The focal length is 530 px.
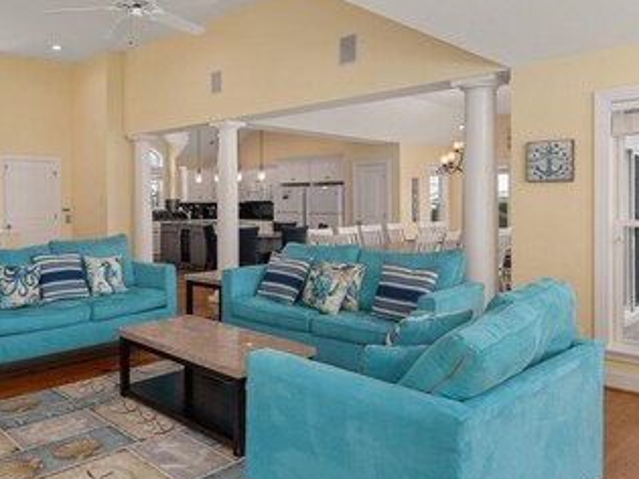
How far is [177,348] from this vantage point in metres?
3.13

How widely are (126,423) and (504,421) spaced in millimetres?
2135

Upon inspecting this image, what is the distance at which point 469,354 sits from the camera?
5.77 feet

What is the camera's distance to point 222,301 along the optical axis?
4.61 metres

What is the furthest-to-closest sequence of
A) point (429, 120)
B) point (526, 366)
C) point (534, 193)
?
point (429, 120) > point (534, 193) > point (526, 366)

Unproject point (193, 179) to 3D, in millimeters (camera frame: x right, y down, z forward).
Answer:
(-3146, -1477, 12602)

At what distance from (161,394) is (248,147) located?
951 centimetres

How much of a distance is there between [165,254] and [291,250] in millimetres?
6178

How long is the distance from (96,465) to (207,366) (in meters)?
0.74

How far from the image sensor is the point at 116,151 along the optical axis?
7.42 metres

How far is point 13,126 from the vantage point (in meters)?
7.10

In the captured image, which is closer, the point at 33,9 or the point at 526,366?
the point at 526,366

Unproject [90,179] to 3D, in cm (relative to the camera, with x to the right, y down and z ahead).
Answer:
(-357, -92, 760)

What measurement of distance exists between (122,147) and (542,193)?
18.2 feet

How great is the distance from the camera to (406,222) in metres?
10.5

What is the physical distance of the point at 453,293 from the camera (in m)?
4.01

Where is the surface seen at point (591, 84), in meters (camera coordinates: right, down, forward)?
(1.87, -1.15, 4.33)

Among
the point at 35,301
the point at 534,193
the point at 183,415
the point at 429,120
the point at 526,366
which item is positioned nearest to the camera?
the point at 526,366

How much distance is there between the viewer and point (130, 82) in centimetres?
737

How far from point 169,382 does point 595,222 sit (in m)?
3.26

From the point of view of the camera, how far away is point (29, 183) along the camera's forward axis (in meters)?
7.38

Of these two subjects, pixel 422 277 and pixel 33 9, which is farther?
pixel 33 9
